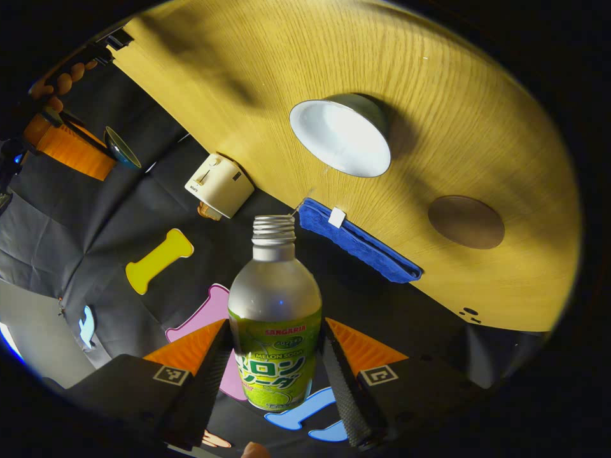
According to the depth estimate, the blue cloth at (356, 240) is 37.1 cm from the camera.
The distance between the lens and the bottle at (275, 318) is 9.5 cm.
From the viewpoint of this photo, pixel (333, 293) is 43.5 cm away.
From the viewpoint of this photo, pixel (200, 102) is 23.5 cm away.
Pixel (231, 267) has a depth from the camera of 49.4 cm.
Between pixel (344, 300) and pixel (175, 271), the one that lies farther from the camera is pixel (175, 271).
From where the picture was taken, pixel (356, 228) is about 35.4 cm away.
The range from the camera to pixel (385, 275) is 42.0 cm.
